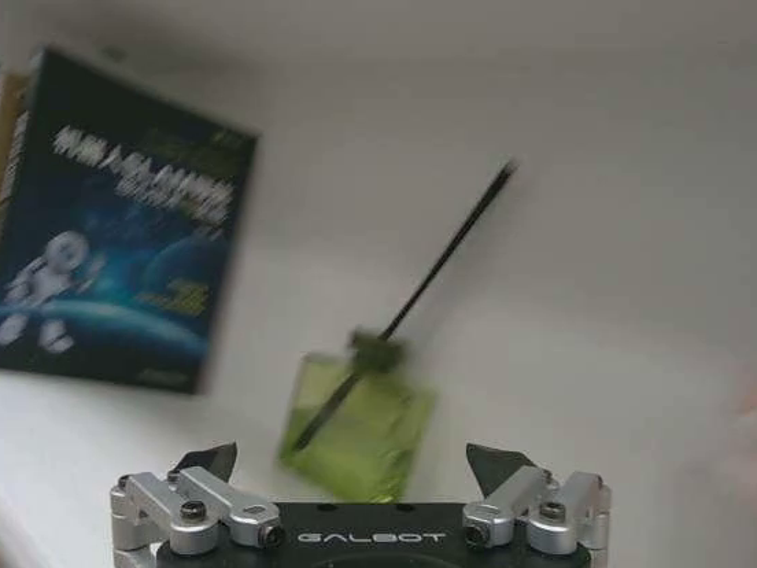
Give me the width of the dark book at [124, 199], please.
18.4cm.

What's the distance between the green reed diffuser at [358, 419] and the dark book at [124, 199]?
27.7cm.

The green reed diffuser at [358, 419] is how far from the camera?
36.6cm.

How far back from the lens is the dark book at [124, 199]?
45.8cm.

